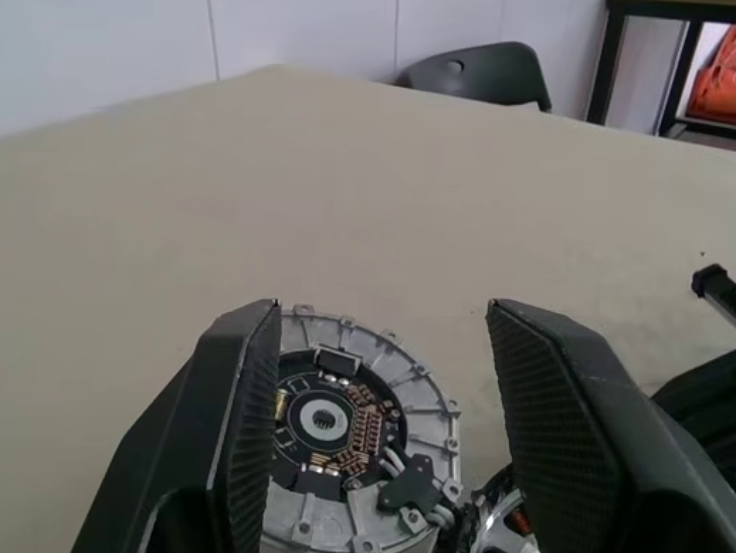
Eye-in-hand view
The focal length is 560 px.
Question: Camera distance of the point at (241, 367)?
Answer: 7.2 centimetres.

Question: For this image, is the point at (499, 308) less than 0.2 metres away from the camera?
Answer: Yes.

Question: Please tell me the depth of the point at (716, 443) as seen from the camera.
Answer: 17.4 centimetres.

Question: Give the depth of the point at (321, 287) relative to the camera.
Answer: 31.6 centimetres.

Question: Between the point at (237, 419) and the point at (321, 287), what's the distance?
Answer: 25.0 centimetres.

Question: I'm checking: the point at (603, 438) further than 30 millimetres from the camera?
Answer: Yes.

